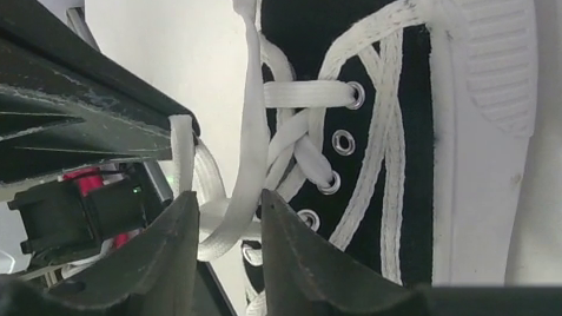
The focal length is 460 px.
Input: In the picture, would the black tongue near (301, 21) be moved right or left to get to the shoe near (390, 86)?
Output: right
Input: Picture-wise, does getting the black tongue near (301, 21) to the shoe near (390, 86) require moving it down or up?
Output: down
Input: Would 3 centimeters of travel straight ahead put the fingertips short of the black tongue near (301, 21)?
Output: yes
